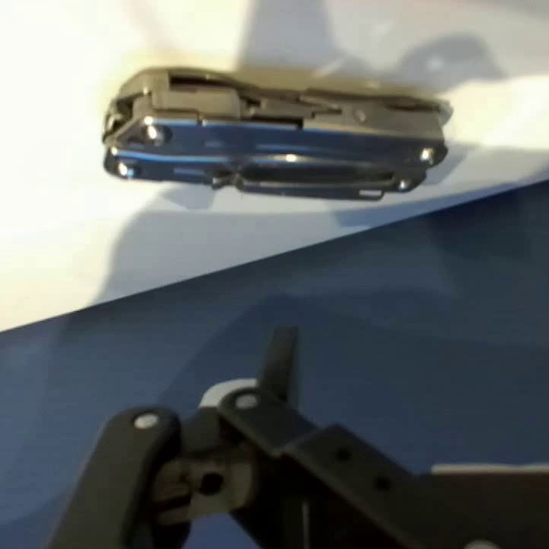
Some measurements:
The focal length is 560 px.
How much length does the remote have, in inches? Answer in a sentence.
In the real world, the longest dimension of the remote is about 3.8 inches.

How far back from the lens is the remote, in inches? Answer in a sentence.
The remote has a depth from the camera of 6.1 inches.

